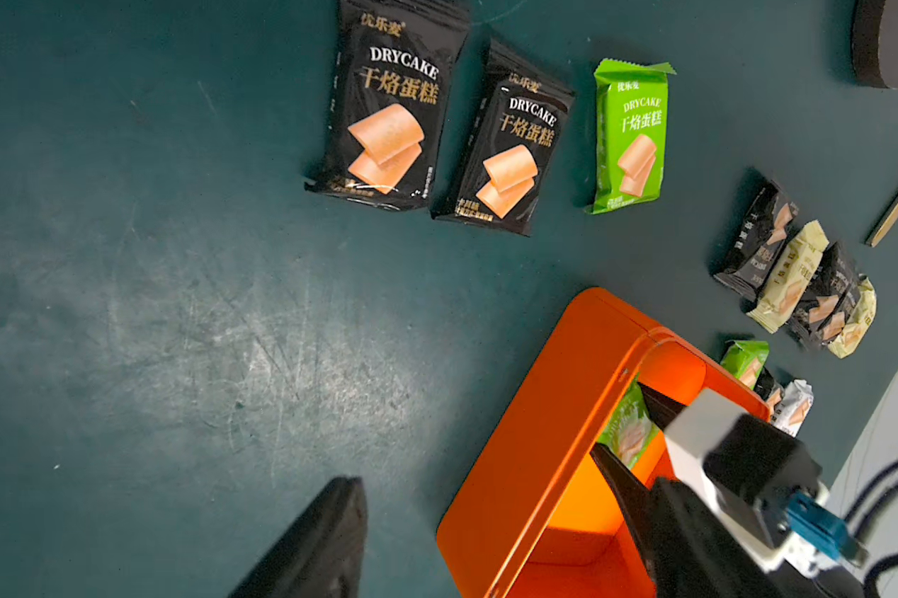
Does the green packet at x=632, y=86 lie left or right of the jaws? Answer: Right
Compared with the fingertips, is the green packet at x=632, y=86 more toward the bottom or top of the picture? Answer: Top
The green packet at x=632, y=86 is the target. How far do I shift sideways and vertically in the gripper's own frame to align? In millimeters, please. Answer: 62 mm to the right, then 45 mm up
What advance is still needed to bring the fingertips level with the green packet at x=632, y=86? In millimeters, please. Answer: 186 mm
